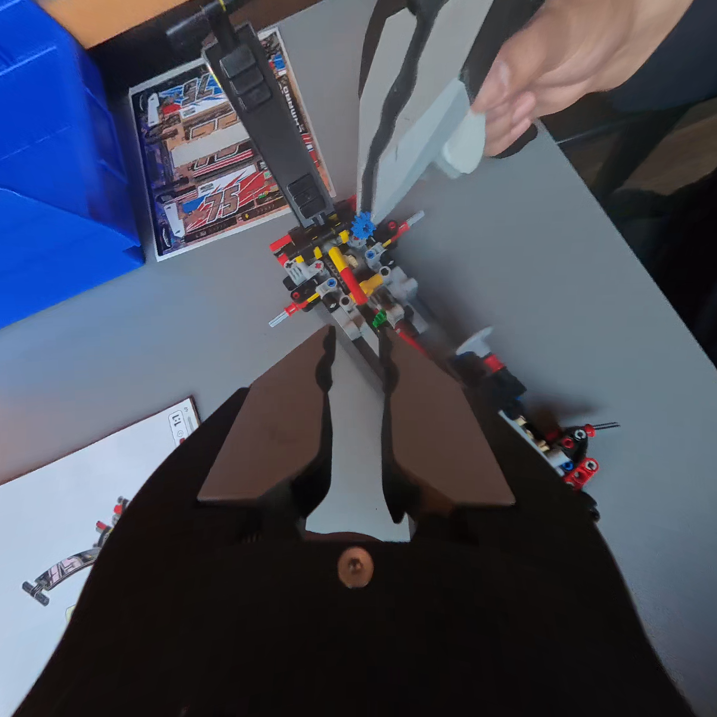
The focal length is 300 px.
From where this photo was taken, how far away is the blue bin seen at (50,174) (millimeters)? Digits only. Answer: 292
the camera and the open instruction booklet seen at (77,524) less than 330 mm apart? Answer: Yes.
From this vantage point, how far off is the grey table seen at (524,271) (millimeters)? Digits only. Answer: 212
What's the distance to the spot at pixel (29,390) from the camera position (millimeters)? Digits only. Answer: 246
